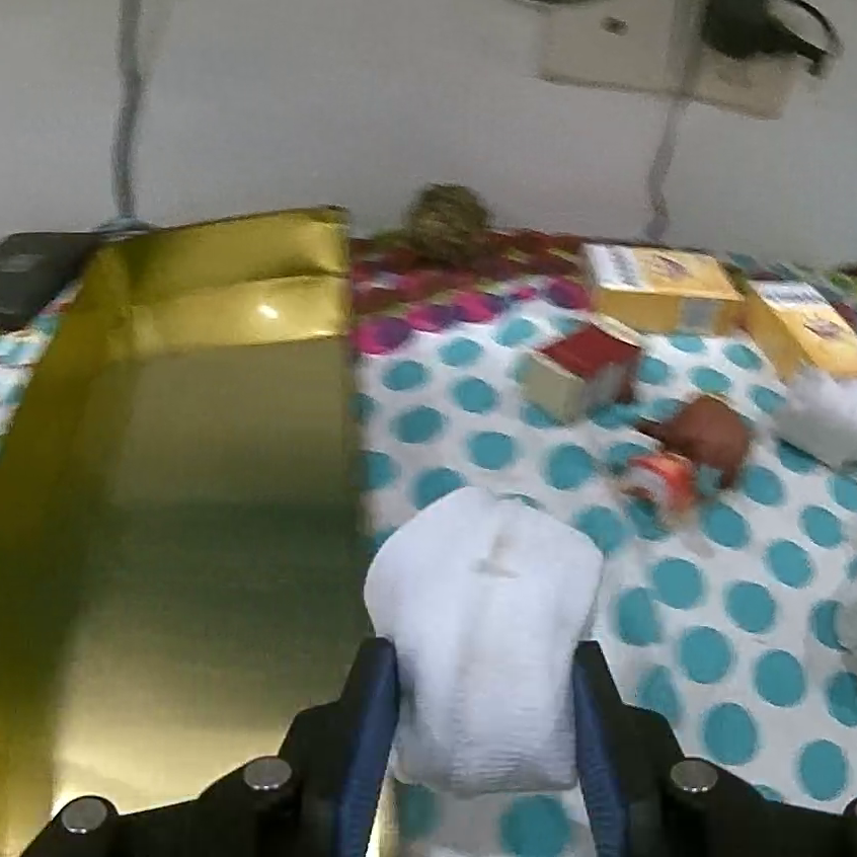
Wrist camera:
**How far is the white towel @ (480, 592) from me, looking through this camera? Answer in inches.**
about 4.4 in

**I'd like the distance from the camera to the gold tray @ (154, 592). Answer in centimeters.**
about 21.9 cm

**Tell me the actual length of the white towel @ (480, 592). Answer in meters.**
about 0.058 m

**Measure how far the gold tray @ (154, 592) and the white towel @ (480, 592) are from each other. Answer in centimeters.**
about 16.9 cm

